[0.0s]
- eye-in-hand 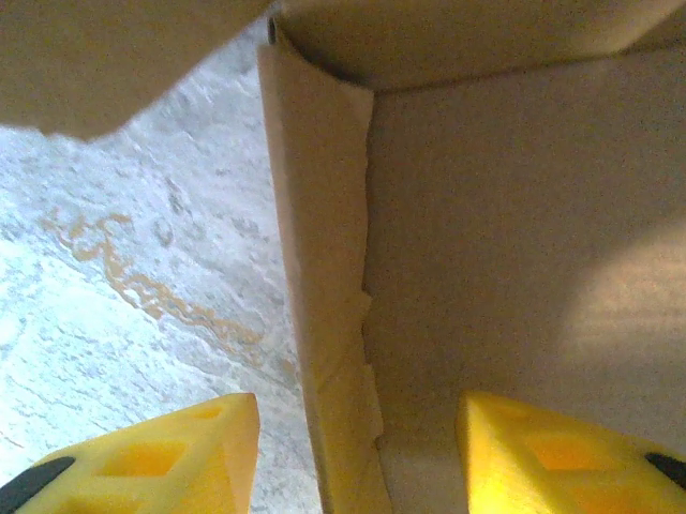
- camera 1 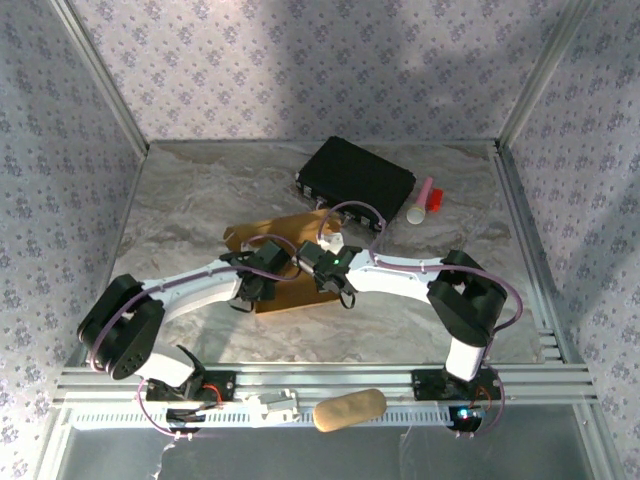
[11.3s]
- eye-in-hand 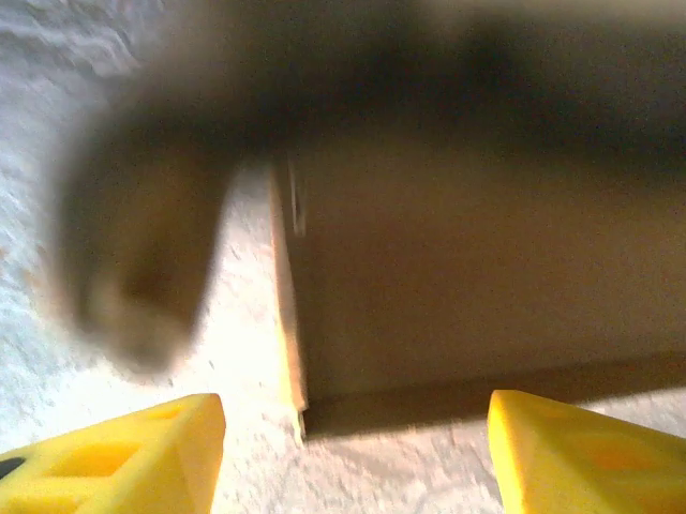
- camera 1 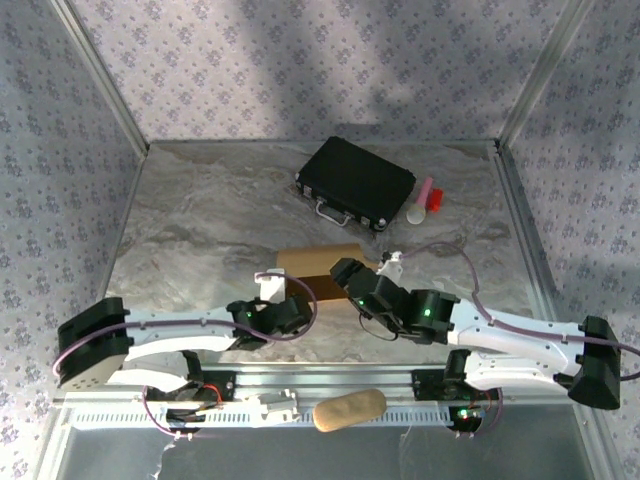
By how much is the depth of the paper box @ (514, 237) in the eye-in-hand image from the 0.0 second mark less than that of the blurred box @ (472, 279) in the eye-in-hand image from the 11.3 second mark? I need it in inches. 2.5 inches
